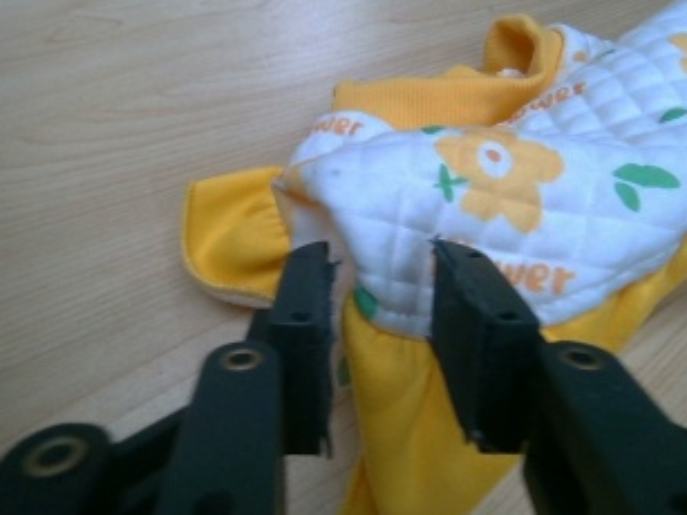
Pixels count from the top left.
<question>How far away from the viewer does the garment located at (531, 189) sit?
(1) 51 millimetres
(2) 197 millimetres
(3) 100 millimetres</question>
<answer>3</answer>
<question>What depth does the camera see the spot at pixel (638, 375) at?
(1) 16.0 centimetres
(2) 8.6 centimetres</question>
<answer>1</answer>
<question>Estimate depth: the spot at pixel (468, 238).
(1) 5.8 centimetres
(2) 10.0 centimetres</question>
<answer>2</answer>
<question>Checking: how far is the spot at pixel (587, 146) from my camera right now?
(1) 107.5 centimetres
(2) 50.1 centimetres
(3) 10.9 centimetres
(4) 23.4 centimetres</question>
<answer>3</answer>
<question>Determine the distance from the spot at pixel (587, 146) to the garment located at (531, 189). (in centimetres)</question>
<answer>2.1 centimetres</answer>
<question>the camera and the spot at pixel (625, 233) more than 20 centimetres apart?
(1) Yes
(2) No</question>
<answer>2</answer>
